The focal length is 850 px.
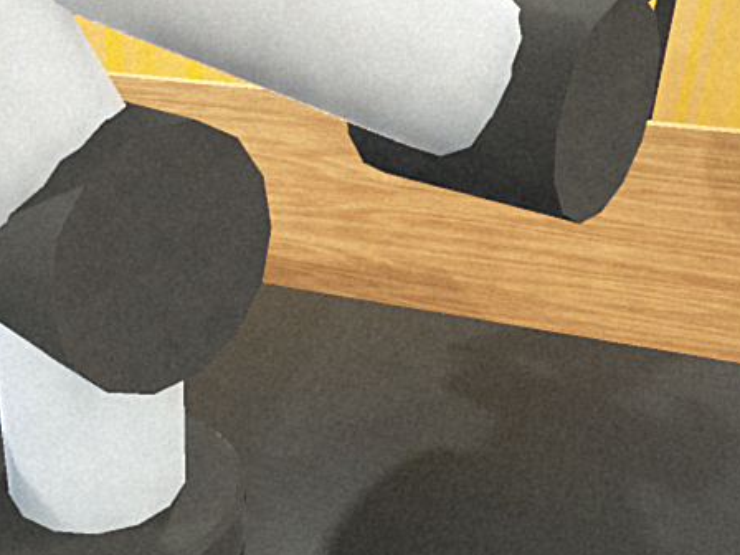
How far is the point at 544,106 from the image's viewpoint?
37.4 cm

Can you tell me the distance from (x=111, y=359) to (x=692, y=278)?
69.3cm

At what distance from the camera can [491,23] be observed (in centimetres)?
36.8

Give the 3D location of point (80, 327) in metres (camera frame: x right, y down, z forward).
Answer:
(-0.100, 0.017, 0.281)

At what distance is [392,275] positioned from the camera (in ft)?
3.06

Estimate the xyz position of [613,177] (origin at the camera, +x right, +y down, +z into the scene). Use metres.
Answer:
(0.119, -0.050, 0.440)

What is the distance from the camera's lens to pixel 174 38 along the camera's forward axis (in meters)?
0.29

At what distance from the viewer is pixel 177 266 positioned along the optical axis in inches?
12.22

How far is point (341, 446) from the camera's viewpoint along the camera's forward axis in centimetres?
49.0

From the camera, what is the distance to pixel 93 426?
332mm

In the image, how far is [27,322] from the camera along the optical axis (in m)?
0.29

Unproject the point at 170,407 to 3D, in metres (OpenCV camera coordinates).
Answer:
(-0.086, 0.056, 0.358)

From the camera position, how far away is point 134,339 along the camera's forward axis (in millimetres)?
303
